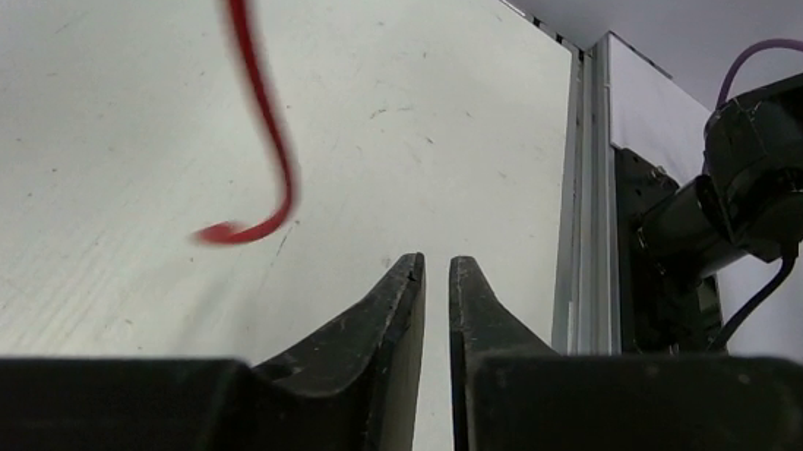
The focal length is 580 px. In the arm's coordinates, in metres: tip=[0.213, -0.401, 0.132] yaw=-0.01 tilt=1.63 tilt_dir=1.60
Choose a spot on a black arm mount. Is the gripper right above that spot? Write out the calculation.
Black arm mount: pixel (761, 183)
Where the gripper would land: (284, 419)
Gap right in the image: about 0.212 m
Gap up in the image: about 0.146 m
Image right, in the arm's axes = (cos(yaw), sin(yaw)) = (cos(-0.01), sin(-0.01)) = (1.000, -0.010)
Image up, in the arm's axes = (-sin(yaw), cos(yaw)) = (0.010, 1.000)
Move = gap right * image right + gap up * image up = 0.212 * (1.000, -0.010) + 0.146 * (0.010, 1.000) = (0.213, 0.144) m
New position = tip + move = (0.213, -0.401) + (0.213, 0.144) = (0.426, -0.257) m
Distance to move = sqrt(0.213^2 + 0.144^2) = 0.257 m
Lined up (within 0.02 m)? 0.257 >= 0.02, so no
